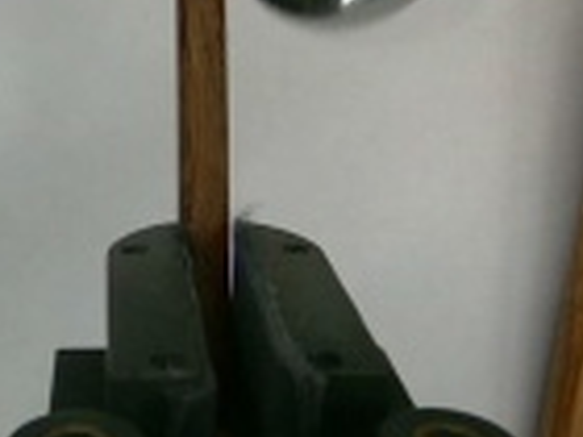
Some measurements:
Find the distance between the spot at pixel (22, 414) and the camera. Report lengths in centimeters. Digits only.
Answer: 15.2
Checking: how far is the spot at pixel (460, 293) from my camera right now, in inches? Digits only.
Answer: 6.8
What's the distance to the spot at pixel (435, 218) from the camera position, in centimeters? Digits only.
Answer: 17.4
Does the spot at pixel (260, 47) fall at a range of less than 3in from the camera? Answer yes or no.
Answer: No
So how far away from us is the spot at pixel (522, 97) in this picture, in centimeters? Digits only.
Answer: 18.2
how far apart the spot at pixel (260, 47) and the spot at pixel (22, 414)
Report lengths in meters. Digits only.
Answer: 0.081
